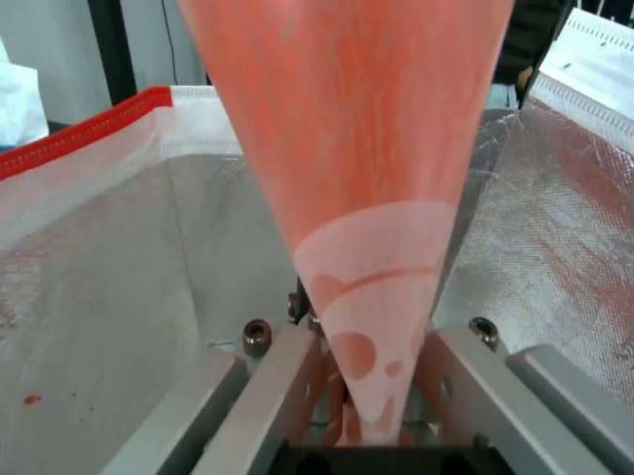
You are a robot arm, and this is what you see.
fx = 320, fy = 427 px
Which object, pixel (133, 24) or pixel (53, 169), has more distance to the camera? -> pixel (133, 24)
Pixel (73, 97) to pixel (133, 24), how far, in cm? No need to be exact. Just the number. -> 22
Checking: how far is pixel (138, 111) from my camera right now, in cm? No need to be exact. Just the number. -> 16
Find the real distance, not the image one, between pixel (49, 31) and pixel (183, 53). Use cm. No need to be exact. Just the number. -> 44
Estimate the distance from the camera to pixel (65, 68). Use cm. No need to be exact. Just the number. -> 63
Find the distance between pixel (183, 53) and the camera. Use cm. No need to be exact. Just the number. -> 100
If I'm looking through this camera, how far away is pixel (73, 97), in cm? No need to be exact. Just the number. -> 66
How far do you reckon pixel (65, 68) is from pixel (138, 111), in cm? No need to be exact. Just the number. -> 66
